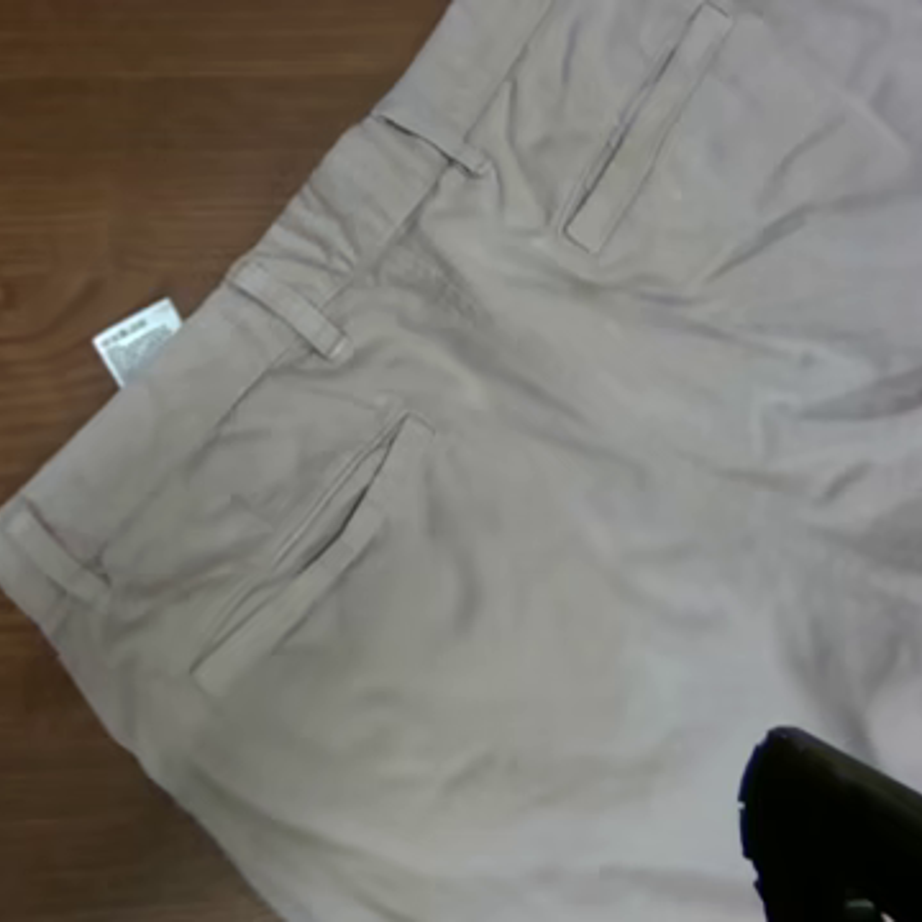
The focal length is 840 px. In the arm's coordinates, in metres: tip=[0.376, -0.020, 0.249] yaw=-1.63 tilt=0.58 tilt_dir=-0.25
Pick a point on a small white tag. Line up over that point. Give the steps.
Small white tag: at (142, 339)
Going straight down, the gripper lands at: (277, 611)
Error right in the picture ≈ -0.060 m
Error up in the picture ≈ 0.114 m
Picture right, in the arm's axes = (cos(yaw), sin(yaw)) = (cos(-1.63), sin(-1.63)) = (-0.059, -0.998)
Picture up, in the arm's axes = (-sin(yaw), cos(yaw)) = (0.998, -0.059)
Move = error right × picture right + error up × picture up = -0.060 × (-0.059, -0.998) + 0.114 × (0.998, -0.059) = (0.117, 0.053) m
New position = tip + move = (0.376, -0.020) + (0.117, 0.053) = (0.493, 0.033) m
Distance to move = √(0.117² + 0.053²) = 0.128 m
Already lined up (within 0.02 m)? 0.128 ≥ 0.02, so no
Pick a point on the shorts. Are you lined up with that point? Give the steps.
Shorts: at (610, 462)
Going straight down, the gripper lands at: (277, 611)
Error right in the picture ≈ 0.147 m
Error up in the picture ≈ 0.066 m
Picture right, in the arm's axes = (cos(yaw), sin(yaw)) = (cos(-1.63), sin(-1.63)) = (-0.059, -0.998)
Picture up, in the arm's axes = (-sin(yaw), cos(yaw)) = (0.998, -0.059)
Move = error right × picture right + error up × picture up = 0.147 × (-0.059, -0.998) + 0.066 × (0.998, -0.059) = (0.057, -0.151) m
New position = tip + move = (0.376, -0.020) + (0.057, -0.151) = (0.433, -0.171) m
Distance to move = √(0.057² + (-0.151)²) = 0.161 m
Lined up (within 0.02 m)? 0.161 ≥ 0.02, so no
